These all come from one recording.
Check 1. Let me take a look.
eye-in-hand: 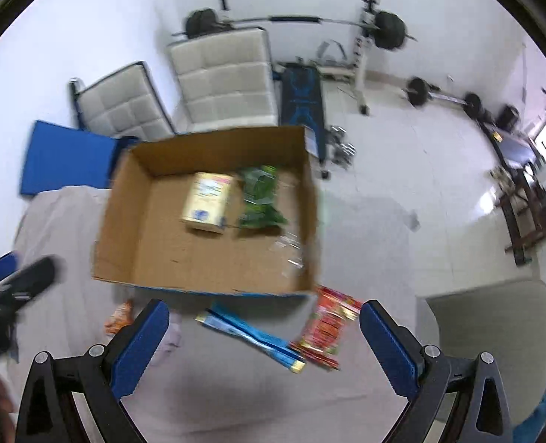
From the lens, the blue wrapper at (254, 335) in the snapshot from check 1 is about 30 centimeters away.
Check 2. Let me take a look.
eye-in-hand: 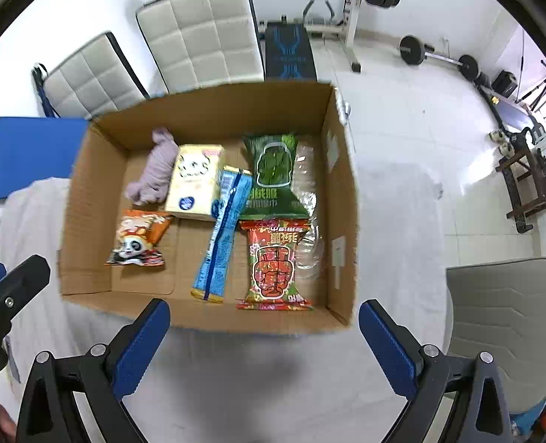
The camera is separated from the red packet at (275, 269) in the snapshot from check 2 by 25 centimeters.
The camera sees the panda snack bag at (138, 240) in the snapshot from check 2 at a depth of 24 centimeters.
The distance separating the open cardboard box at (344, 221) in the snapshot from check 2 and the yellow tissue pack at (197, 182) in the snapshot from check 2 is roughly 17 centimeters.
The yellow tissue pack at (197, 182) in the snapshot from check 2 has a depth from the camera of 26 centimeters.
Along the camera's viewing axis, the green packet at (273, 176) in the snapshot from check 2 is 25 centimeters out.
